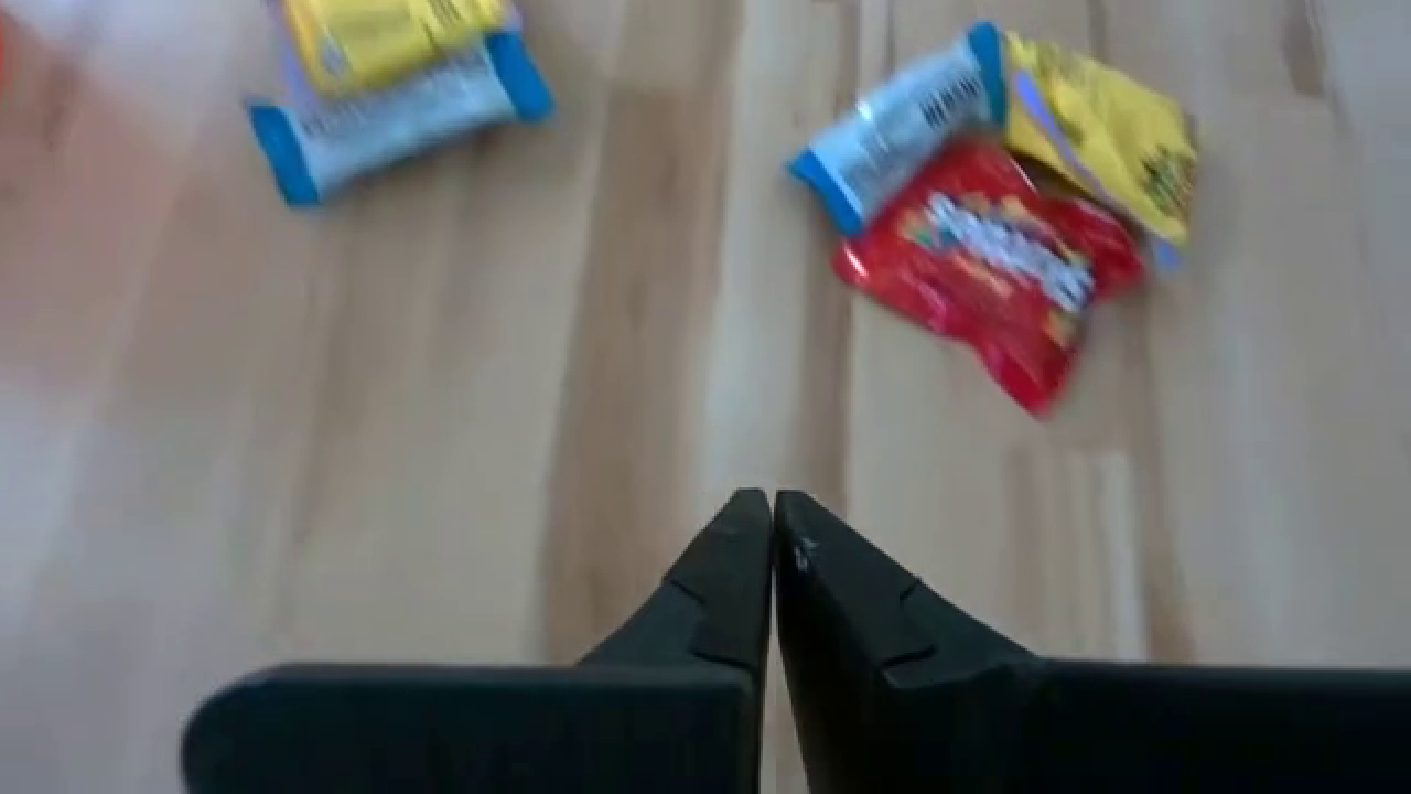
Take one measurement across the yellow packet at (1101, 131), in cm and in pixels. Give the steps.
Actual size ≈ 7.5 cm
Edges: (1006, 54), (1188, 201)
Apparent size = √((1188 − 1006)² + (201 − 54)²) = 234 px
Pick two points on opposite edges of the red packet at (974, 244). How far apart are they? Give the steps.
Actual size ≈ 7.0 cm
Edges: (903, 193), (1084, 322)
Apparent size = √((1084 − 903)² + (322 − 193)²) = 222 px
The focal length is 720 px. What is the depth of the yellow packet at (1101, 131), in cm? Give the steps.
Depth = focal length × actual size / apparent size = 720 × 7.5 / 234 = 23.1 cm
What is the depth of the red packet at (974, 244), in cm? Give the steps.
Depth = focal length × actual size / apparent size = 720 × 7.0 / 222 = 22.7 cm
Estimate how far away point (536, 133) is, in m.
0.243
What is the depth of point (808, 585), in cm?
7.9
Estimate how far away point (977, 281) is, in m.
0.221
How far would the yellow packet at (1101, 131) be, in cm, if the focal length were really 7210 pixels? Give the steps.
Depth = focal length × actual size / apparent size = 7210 × 7.5 / 234 = 231.1 cm
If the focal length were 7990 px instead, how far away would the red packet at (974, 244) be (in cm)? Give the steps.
Depth = focal length × actual size / apparent size = 7990 × 7.0 / 222 = 251.9 cm
